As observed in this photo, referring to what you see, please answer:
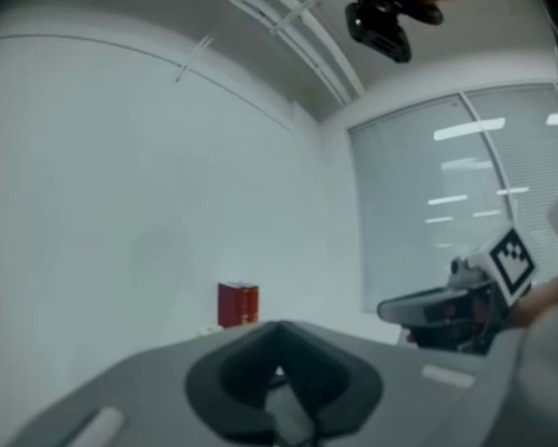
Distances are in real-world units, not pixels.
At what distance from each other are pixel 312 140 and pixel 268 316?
1.491 m

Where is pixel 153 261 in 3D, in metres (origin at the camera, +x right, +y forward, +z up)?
(-0.446, 0.482, -0.127)

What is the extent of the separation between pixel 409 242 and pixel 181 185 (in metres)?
1.337

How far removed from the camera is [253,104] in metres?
0.975

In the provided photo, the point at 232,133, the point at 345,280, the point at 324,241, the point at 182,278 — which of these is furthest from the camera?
the point at 324,241

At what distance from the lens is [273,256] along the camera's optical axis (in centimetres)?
88.8

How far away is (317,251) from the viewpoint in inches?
47.38

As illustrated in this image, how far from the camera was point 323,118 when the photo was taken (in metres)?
1.644

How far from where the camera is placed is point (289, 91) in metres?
1.457

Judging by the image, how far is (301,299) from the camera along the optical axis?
997mm

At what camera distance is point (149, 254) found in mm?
477

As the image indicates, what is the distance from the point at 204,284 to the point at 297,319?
26.19 inches

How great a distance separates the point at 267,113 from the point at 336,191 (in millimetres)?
831

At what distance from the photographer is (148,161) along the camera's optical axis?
20.27 inches

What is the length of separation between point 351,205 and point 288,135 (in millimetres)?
738

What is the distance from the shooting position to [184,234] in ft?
1.904

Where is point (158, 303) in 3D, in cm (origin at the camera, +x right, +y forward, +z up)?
(-43.5, 45.8, -27.9)

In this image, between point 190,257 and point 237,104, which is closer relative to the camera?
point 190,257

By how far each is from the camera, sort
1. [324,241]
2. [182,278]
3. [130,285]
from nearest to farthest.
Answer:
1. [130,285]
2. [182,278]
3. [324,241]

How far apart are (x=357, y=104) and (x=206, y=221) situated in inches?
69.95

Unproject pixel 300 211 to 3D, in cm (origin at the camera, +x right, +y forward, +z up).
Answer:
(15.0, 113.0, 8.8)

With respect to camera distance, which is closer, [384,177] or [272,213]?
[272,213]

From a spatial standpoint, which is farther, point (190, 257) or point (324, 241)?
point (324, 241)
